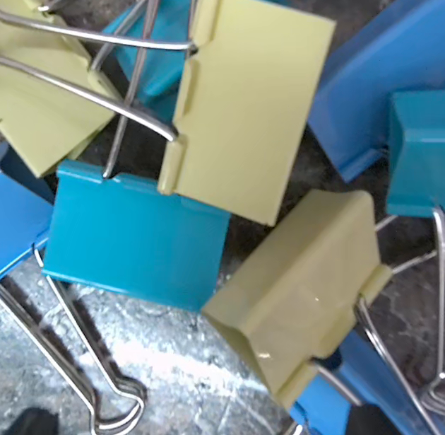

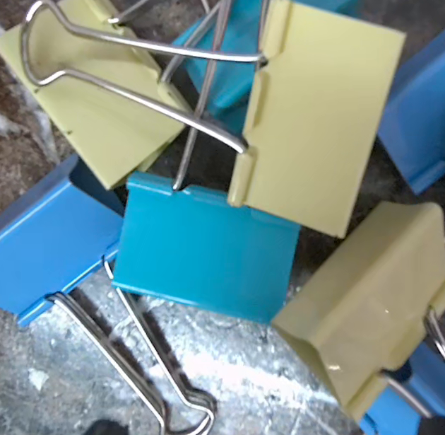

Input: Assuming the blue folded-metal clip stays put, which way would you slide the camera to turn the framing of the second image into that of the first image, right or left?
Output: right
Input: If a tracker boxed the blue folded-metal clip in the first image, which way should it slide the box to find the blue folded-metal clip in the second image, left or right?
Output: right
